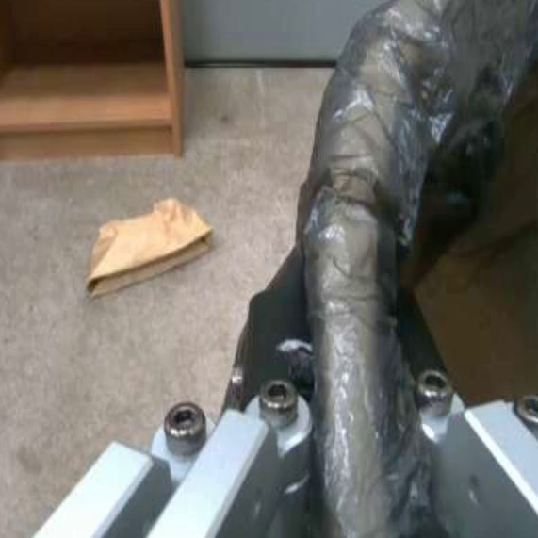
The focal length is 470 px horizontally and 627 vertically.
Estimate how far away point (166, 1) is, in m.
0.769
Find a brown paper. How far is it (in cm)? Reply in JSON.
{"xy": [138, 249], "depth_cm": 70.5}
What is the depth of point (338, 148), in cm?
12.3
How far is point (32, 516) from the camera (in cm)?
52.0
